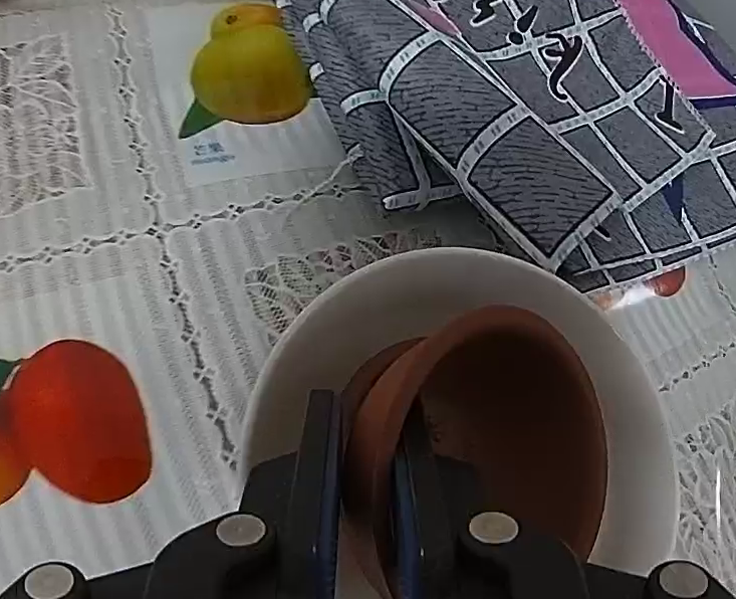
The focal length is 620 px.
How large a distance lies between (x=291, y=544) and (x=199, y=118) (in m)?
0.191

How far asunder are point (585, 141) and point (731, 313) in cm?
12.0

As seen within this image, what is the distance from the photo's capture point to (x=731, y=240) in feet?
0.897

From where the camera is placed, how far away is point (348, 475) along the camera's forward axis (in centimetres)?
11.0

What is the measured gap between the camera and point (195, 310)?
0.648 ft

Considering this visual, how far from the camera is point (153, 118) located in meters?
0.222

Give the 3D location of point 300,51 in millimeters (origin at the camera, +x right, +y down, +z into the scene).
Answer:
(-29, -105, 247)

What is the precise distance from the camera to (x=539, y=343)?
12.7 centimetres

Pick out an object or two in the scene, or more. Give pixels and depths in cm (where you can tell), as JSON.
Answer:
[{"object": "table", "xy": [0, 158], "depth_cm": 19.6}, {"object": "brown bowl", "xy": [502, 439], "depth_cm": 14.3}, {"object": "folded grey checked cloth", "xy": [532, 97]}, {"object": "white bowl", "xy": [643, 419], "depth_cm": 16.6}]

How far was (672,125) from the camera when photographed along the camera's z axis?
270 mm

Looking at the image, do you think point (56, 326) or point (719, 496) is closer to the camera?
point (56, 326)

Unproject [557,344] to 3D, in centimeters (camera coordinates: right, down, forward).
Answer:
(4.0, 1.0, 12.7)

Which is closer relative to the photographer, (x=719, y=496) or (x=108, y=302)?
(x=108, y=302)

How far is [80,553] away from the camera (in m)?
0.157

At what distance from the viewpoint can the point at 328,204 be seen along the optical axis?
0.228m

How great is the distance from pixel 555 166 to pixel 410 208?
0.192 ft

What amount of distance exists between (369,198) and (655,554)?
160 millimetres

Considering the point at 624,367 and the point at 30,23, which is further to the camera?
the point at 30,23
